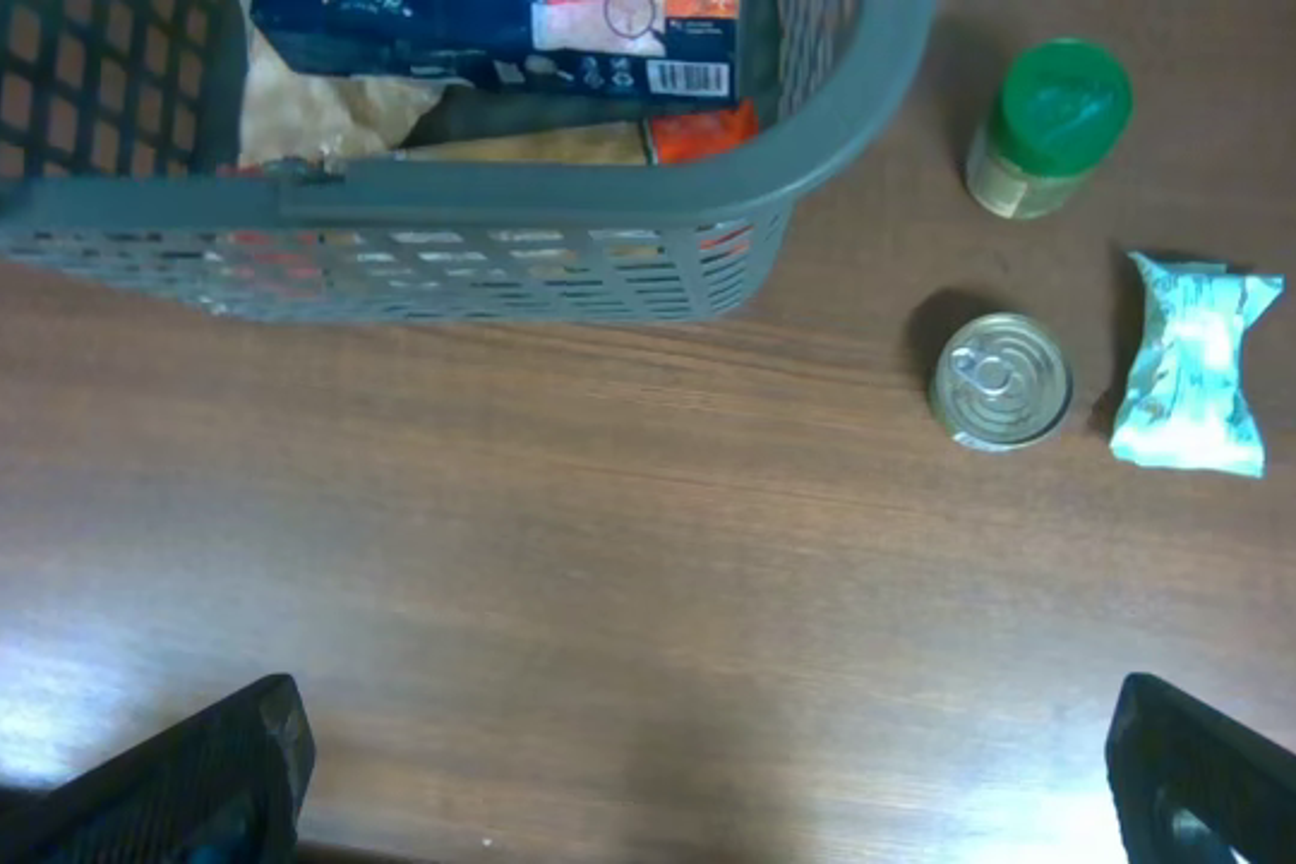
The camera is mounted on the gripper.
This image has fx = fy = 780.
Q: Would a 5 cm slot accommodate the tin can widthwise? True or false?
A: False.
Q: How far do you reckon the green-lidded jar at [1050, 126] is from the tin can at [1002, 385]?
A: 13.8 cm.
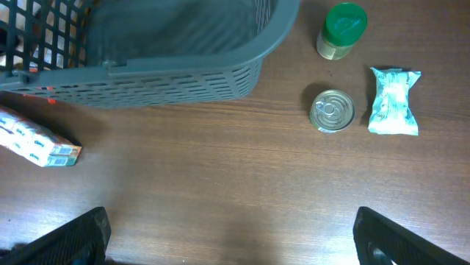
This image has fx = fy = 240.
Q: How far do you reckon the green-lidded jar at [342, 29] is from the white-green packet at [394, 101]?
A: 15.8 cm.
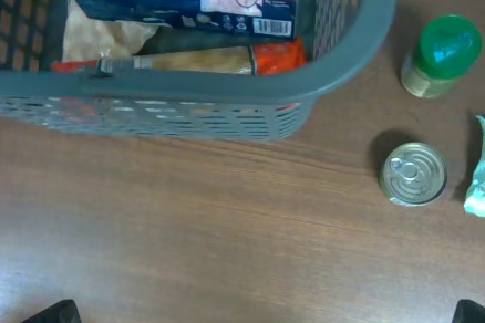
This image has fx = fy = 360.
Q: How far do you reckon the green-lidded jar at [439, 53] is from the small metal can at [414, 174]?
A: 13.7 cm.
